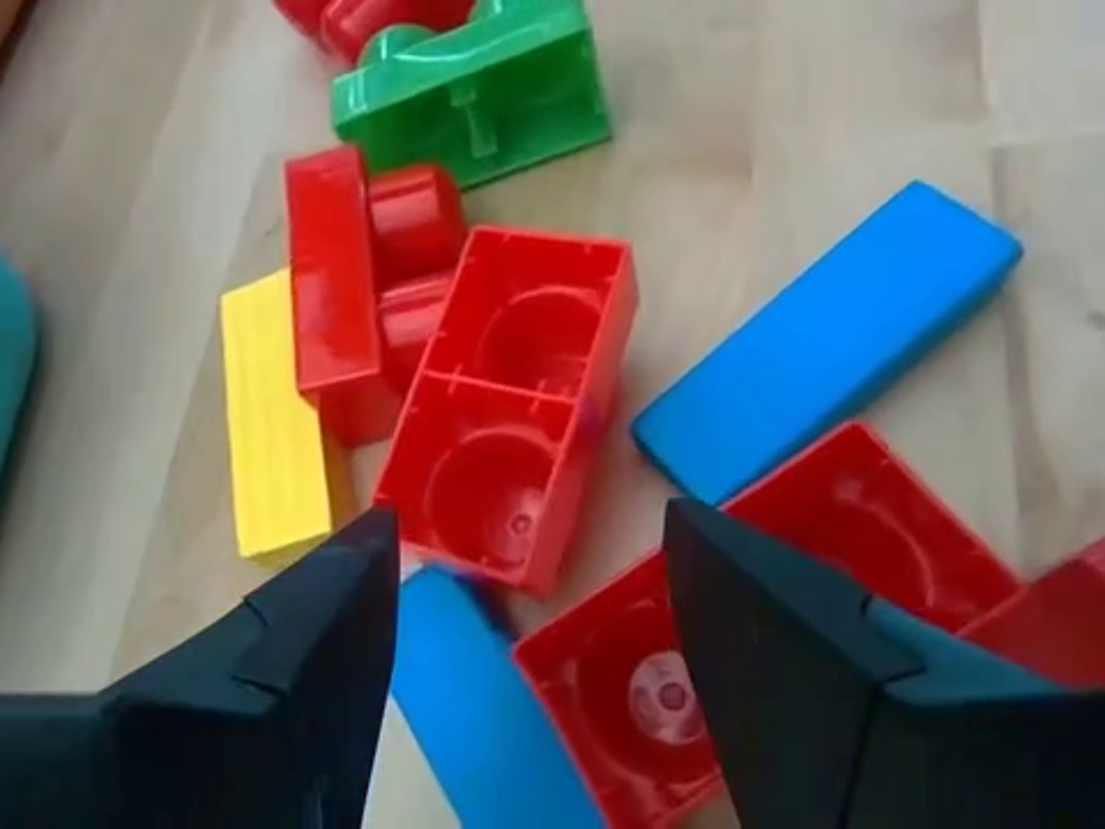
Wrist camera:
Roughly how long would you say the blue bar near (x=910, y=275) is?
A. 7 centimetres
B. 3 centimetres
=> A
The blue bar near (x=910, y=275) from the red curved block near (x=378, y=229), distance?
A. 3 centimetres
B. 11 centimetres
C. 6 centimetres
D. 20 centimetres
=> B
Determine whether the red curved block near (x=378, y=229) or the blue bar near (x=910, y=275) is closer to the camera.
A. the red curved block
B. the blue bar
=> B
